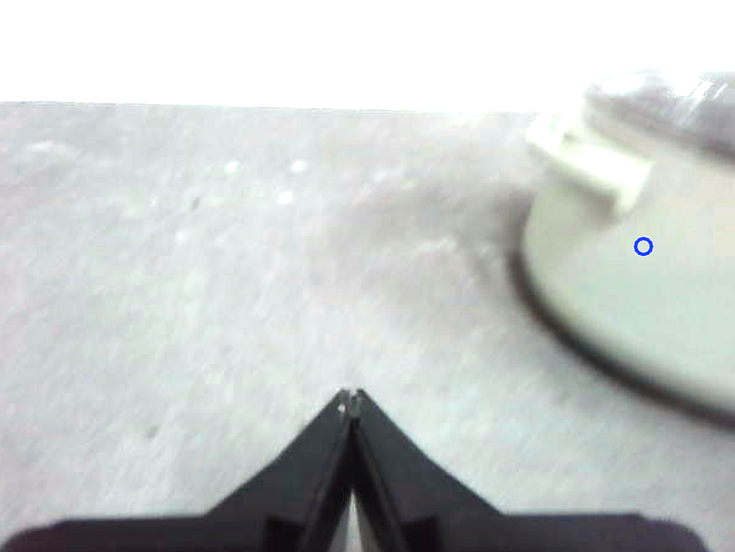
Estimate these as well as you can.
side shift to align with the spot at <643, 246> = 14.7 cm to the right
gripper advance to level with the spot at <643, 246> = 15.8 cm
